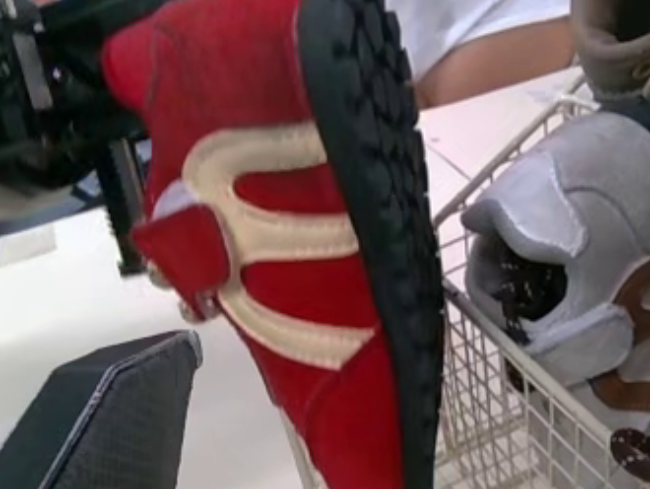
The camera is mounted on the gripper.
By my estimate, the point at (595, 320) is 21.1 centimeters from the camera.
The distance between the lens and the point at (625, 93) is 24.9 centimeters.
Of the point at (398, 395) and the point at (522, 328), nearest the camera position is the point at (398, 395).
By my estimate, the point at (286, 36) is 16.6 centimeters from the camera.
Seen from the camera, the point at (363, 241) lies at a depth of 17.4 centimeters.
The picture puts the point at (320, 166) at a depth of 17.2 centimeters.
